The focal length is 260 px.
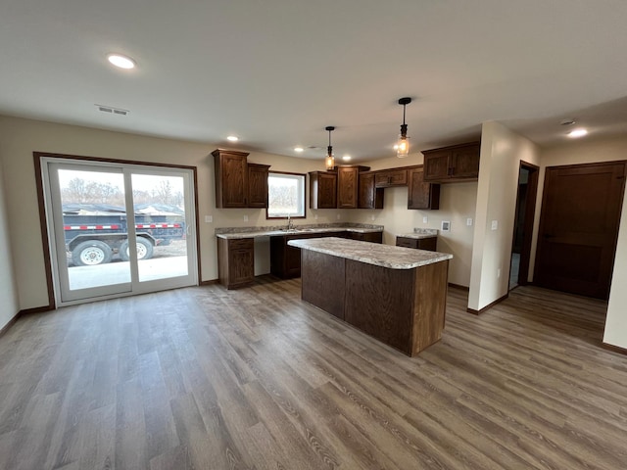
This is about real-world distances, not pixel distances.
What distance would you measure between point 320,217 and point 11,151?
16.1 feet

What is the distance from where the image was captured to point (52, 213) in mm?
3414

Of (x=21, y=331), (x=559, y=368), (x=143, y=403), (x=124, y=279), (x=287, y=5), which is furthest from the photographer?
(x=124, y=279)

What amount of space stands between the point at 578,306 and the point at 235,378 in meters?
4.73

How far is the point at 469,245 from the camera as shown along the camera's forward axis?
4.39 meters

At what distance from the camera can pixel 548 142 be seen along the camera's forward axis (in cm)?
405

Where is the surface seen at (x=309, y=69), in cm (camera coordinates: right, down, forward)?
(-3, -129, 200)

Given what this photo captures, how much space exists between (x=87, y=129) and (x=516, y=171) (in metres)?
6.05

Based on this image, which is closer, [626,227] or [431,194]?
[626,227]

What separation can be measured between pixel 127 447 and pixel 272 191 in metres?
4.52

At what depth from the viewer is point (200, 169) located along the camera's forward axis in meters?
4.41

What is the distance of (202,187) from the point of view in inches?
175

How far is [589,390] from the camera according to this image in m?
2.03

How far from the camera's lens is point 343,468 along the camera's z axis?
1.40 metres

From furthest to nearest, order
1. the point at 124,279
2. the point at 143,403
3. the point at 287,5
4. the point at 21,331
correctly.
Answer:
the point at 124,279
the point at 21,331
the point at 143,403
the point at 287,5

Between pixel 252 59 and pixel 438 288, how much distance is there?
264cm

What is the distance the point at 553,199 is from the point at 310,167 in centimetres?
446

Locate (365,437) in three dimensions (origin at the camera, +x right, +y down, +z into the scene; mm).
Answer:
(326, 1258, 1601)

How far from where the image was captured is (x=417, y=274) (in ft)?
7.76

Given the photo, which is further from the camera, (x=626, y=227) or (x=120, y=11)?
(x=626, y=227)

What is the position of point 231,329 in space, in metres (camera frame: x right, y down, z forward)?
(-0.95, 1.09, 2.98)

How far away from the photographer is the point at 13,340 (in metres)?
2.68

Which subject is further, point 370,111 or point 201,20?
point 370,111
